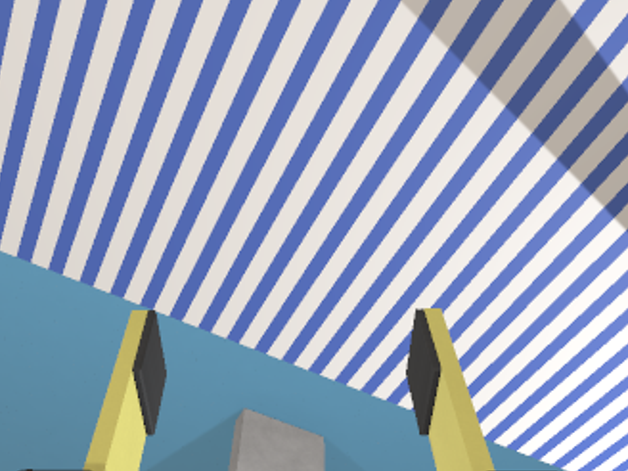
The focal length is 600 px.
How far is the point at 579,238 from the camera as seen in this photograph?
1.435 feet

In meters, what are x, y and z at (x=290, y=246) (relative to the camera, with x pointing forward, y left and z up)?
(0.443, 0.018, -0.008)

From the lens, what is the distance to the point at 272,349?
1.645ft

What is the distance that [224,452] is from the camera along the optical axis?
6.583 feet

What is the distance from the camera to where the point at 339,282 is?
46.1 centimetres

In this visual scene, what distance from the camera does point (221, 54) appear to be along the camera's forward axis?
0.36 meters

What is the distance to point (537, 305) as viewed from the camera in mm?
472

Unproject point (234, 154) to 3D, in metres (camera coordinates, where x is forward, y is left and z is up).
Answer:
(0.401, 0.054, 0.054)

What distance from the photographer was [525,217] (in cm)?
42.8

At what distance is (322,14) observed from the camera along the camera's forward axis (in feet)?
1.15

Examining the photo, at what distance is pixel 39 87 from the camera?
37.4 centimetres
